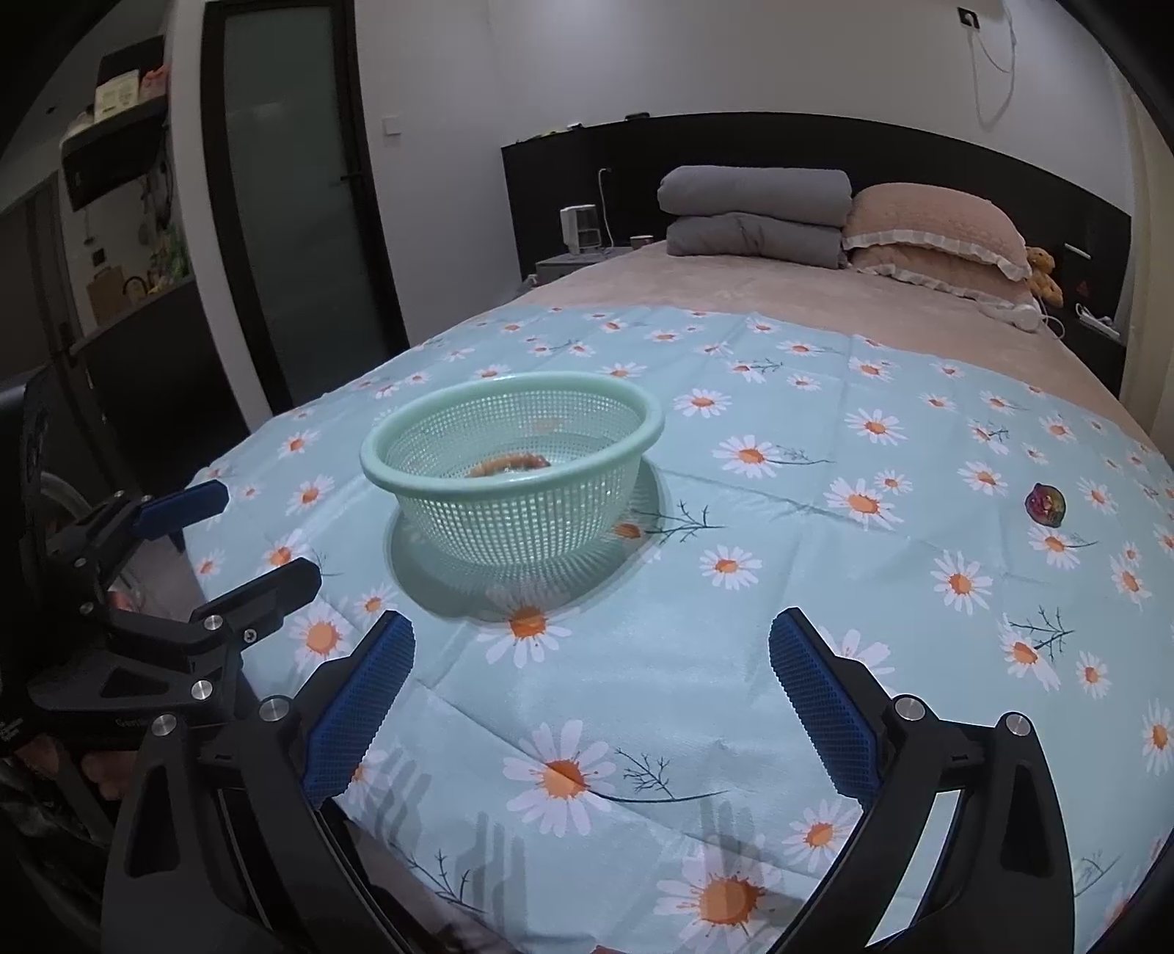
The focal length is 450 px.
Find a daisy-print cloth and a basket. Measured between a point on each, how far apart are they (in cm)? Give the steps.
Daisy-print cloth: at (593, 763), depth ~ 18.9 cm
Basket: at (593, 425), depth ~ 37.9 cm
Difference across the image ~ 18.6 cm
Depth difference = 37.9 - 18.9 = 19.0 cm
Distance = sqrt(difference across the image**2 + depth difference**2) = sqrt(18.6**2 + 19.0**2) = 26.6 cm
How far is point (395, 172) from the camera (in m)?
1.446
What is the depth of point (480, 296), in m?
2.084
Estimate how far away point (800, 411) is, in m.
0.409
